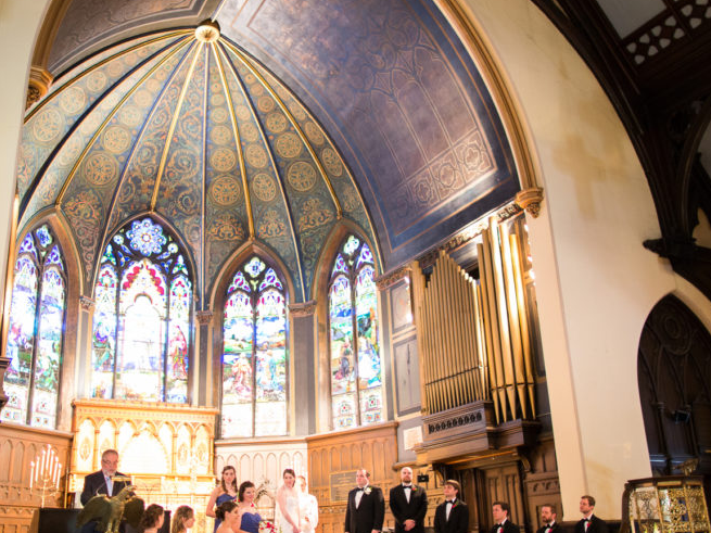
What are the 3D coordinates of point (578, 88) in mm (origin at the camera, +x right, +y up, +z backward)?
(3258, 2614, -11539)

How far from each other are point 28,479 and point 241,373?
4.74 meters

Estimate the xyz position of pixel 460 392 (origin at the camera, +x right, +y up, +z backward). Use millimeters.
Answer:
(1534, -1849, -11260)

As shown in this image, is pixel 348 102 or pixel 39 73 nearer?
pixel 39 73

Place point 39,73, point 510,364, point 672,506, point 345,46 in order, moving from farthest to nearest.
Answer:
point 345,46 → point 510,364 → point 672,506 → point 39,73

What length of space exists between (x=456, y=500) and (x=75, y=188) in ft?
33.4

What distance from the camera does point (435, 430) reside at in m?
11.6

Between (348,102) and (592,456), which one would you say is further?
(348,102)

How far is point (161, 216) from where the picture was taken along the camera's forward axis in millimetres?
16319

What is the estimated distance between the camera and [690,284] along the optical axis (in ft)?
37.7

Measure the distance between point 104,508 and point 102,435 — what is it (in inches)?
354

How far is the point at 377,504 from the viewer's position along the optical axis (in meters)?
8.80

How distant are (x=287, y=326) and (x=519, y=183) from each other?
22.9 ft

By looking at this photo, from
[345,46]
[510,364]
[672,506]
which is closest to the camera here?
[672,506]

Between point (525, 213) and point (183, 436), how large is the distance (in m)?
8.02

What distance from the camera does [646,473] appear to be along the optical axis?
963cm

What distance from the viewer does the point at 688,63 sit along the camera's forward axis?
11.0 m

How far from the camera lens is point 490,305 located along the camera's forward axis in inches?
433

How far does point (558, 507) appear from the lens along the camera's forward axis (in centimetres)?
959

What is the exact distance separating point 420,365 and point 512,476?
258cm

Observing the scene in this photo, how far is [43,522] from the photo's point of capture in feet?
22.4

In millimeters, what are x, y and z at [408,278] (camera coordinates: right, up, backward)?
(913, -211, -13324)

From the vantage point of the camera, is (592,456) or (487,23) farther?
(487,23)
